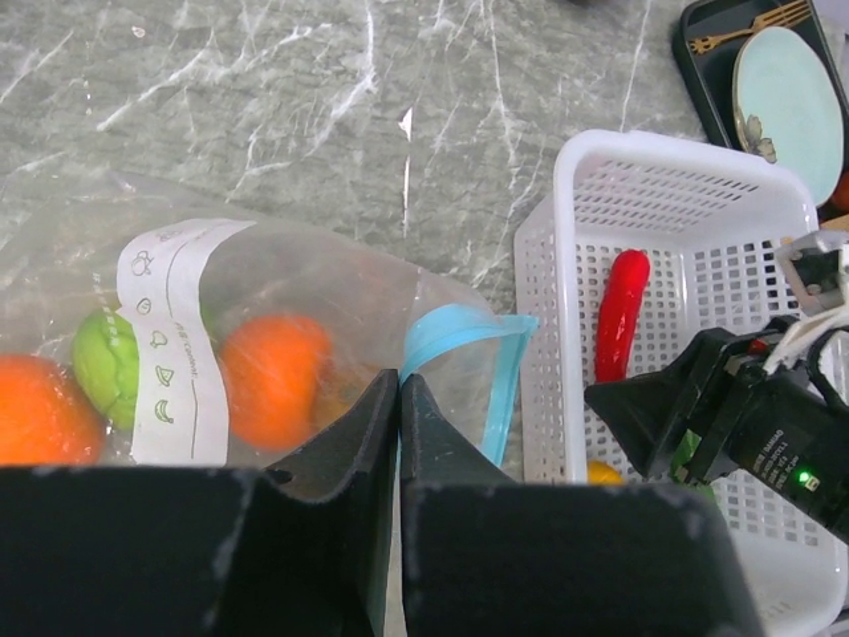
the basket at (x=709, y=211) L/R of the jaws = right
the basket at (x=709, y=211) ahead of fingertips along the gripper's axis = 257 mm
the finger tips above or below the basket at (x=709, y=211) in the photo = below
